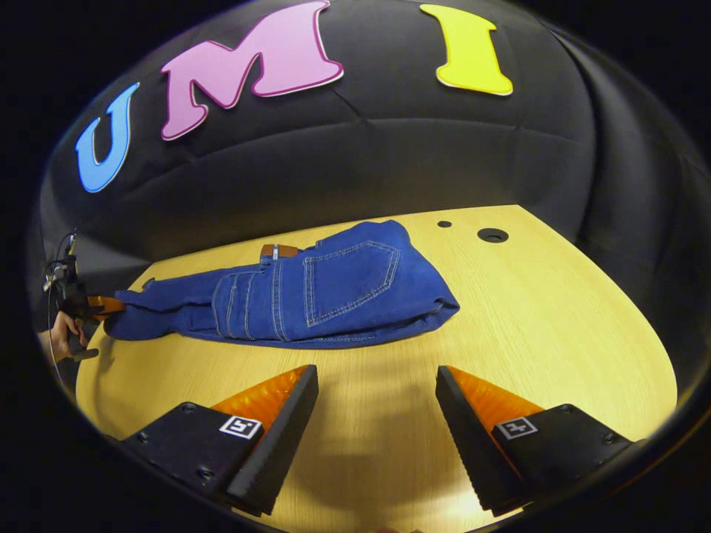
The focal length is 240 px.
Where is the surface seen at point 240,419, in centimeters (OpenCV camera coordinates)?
(-4.9, 6.9, 6.9)

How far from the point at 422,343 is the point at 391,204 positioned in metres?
0.342

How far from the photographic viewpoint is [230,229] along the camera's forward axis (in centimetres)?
50.6

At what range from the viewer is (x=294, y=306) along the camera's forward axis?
27.2 centimetres

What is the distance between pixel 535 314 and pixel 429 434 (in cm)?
18.3

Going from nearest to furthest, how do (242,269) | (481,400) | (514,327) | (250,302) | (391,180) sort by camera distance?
(481,400) → (514,327) → (250,302) → (242,269) → (391,180)

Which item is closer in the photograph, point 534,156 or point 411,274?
point 411,274

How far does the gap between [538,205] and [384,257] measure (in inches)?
18.09

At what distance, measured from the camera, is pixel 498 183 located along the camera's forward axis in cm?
42.1

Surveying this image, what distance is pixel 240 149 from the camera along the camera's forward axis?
1.175 feet

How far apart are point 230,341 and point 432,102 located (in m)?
0.532

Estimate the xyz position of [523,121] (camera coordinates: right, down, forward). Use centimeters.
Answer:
(33.6, -34.9, 30.3)

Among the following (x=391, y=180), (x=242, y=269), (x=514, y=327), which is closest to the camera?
(x=514, y=327)

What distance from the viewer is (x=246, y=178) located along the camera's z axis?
408 mm

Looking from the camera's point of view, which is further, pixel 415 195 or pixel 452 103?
pixel 415 195

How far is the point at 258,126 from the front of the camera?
329mm

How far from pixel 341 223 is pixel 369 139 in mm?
214

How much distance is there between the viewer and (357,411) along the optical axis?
168 mm

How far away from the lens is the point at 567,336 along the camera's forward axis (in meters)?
0.162

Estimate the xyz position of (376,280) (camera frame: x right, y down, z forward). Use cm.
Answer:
(2.4, 1.8, 26.5)

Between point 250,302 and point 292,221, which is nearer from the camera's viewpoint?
point 250,302

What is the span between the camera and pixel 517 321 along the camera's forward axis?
206 mm

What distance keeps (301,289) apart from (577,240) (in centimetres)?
69.5
